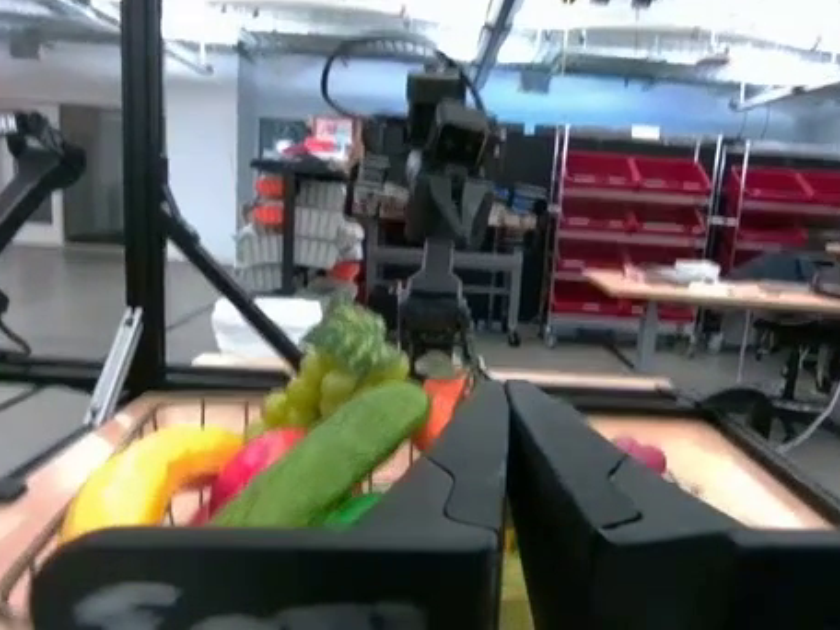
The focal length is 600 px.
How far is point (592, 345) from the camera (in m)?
4.61
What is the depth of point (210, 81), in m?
5.34
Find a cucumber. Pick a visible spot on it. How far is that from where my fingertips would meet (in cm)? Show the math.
Where the fingertips would meet: pixel (500, 403), depth ≈ 10.9 cm
Cucumber: pixel (303, 485), depth ≈ 25.2 cm
Ahead = object depth - fingertip depth = 25.2 - 10.9 = 14.3 cm
Right of the fingertips ≈ -7.0 cm
Down from the fingertips ≈ 5.9 cm
Total distance = sqrt(ahead^2 + right^2 + down^2) = sqrt(14.3^2 + (-7.0)^2 + 5.9^2) = 17.0 cm
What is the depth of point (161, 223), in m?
0.72
